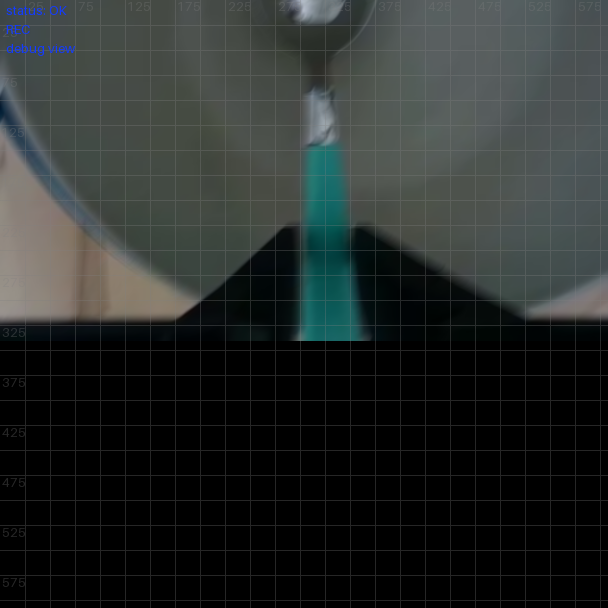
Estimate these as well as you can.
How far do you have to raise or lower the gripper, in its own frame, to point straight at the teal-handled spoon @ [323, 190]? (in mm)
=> up: 19 mm
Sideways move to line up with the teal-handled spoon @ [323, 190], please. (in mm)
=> left: 2 mm
